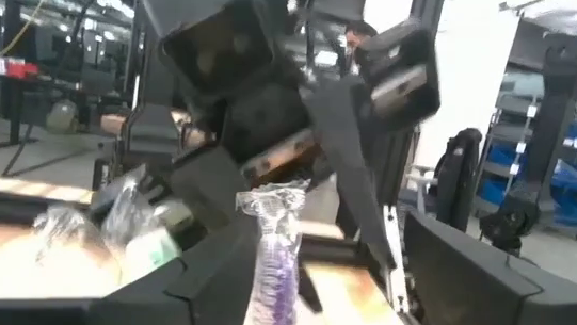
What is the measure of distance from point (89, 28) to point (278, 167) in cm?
477.7

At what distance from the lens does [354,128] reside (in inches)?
5.80

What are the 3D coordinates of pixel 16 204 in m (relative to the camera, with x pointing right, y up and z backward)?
(-0.394, -0.060, -0.513)

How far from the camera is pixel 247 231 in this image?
0.090 metres

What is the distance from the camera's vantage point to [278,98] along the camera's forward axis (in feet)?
0.557

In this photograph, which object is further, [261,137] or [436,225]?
[261,137]

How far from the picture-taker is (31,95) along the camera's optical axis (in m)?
4.277

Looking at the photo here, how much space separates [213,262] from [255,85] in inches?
4.33

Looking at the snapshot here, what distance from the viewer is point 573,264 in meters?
3.060

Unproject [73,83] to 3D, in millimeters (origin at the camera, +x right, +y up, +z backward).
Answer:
(-2389, 876, -3921)

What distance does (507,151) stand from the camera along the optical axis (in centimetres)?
407.3

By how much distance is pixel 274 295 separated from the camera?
12.6cm

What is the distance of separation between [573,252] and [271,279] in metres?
4.605

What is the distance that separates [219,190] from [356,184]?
5.9 cm

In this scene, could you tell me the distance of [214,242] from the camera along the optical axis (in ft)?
0.271

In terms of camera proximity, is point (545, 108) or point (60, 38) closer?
point (545, 108)

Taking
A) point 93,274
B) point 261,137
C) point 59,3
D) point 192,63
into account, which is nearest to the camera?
point 192,63

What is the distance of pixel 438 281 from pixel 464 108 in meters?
4.720

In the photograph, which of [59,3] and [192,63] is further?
[59,3]

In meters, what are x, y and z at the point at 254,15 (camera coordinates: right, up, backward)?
(-0.014, 0.061, -0.144)

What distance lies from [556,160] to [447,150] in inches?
82.55

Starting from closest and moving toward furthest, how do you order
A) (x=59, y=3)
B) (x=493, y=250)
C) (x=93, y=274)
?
1. (x=493, y=250)
2. (x=93, y=274)
3. (x=59, y=3)

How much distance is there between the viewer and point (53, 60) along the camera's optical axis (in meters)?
3.989
